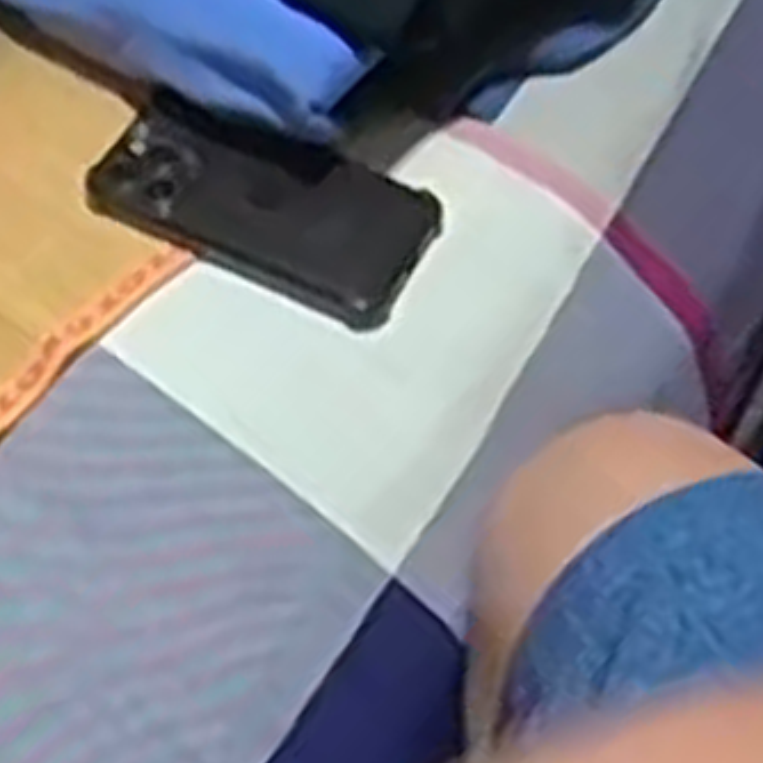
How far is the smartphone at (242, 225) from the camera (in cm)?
77.8
